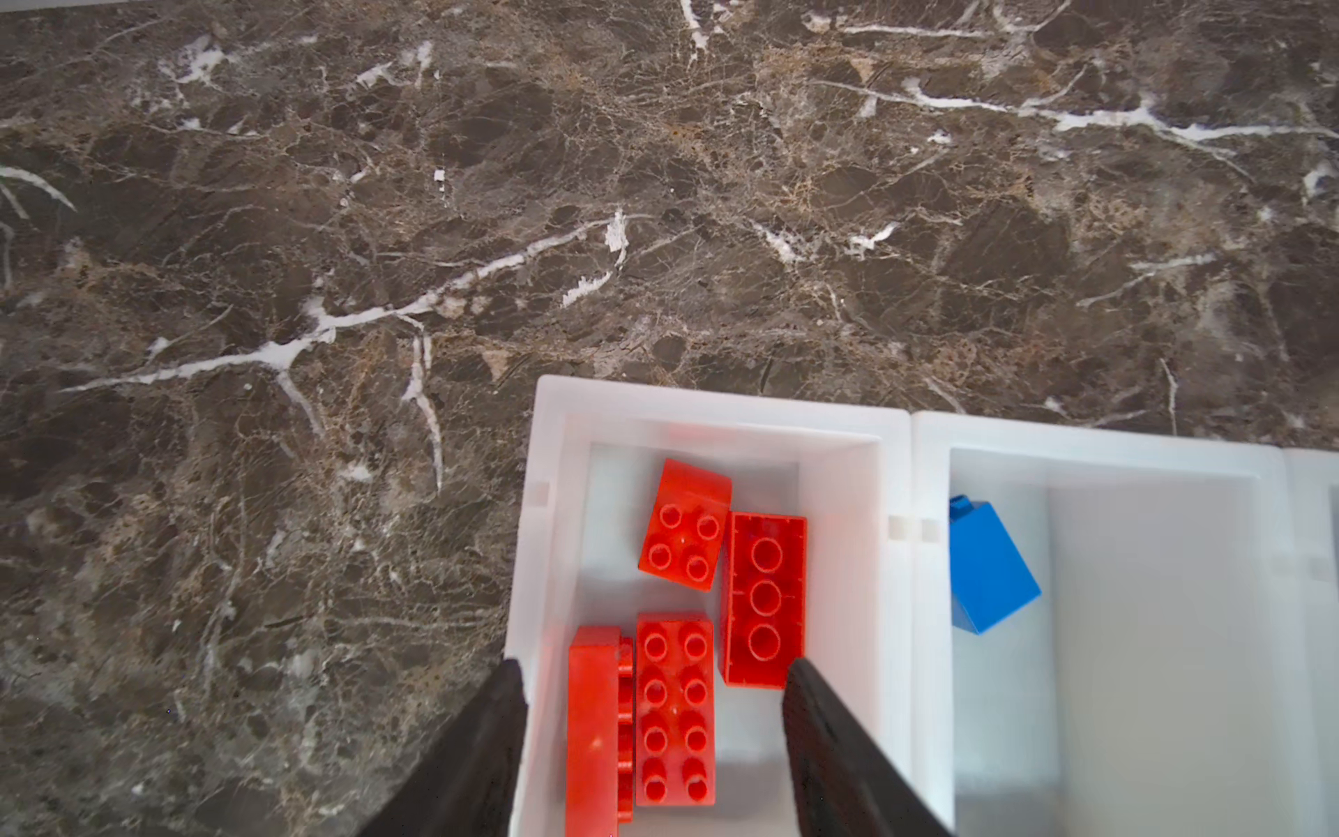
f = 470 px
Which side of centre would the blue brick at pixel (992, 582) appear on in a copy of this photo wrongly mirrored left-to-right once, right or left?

left

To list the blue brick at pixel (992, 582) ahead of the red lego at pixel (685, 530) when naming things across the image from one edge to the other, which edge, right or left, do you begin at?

right

